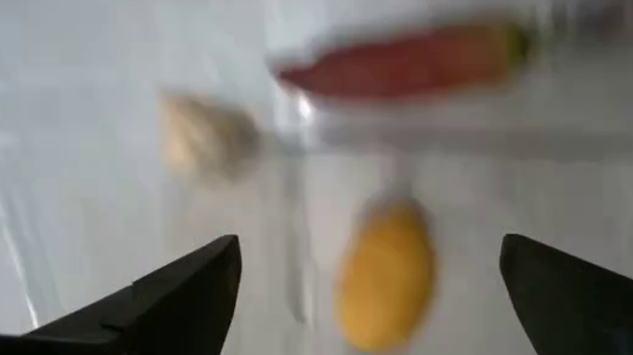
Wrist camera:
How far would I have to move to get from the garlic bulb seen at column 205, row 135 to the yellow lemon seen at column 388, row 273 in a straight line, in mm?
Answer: Approximately 147 mm
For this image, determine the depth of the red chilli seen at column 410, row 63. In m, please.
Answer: Approximately 0.198 m
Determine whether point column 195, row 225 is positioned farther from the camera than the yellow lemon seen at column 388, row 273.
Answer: Yes
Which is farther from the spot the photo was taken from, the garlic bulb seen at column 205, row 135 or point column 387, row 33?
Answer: The garlic bulb seen at column 205, row 135
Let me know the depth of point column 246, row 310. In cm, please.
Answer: Approximately 29.1 cm
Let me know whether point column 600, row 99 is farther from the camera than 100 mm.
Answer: Yes
